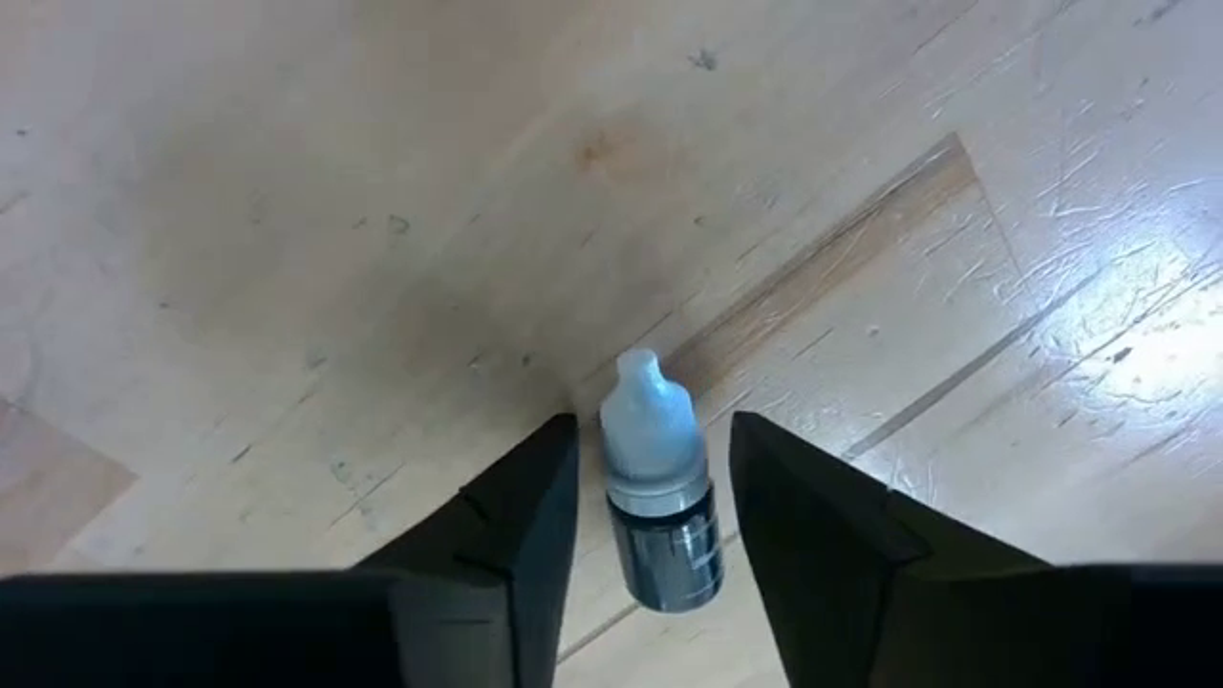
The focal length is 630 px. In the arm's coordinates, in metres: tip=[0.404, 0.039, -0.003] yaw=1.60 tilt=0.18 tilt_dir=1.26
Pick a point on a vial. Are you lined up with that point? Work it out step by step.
Vial: pixel (660, 486)
Spot straight below the gripper: (668, 447)
Offset right in the picture ≈ -0.004 m
Offset up in the picture ≈ -0.001 m
Picture right, in the arm's axes = (cos(yaw), sin(yaw)) = (cos(1.60), sin(1.60)) = (-0.029, 1.000)
Picture up, in the arm's axes = (-sin(yaw), cos(yaw)) = (-1.000, -0.029)
Move = offset right × picture right + offset up × picture up = -0.004 × (-0.029, 1.000) + (-0.001) × (-1.000, -0.029) = (0.001, -0.004) m
Goal = tip + move = (0.404, 0.039) + (0.001, -0.004) = (0.405, 0.035) m
Length of the move = √(0.001² + (-0.004)²) = 0.004 m
Lined up (within 0.02 m)? 0.004 < 0.02, so yes
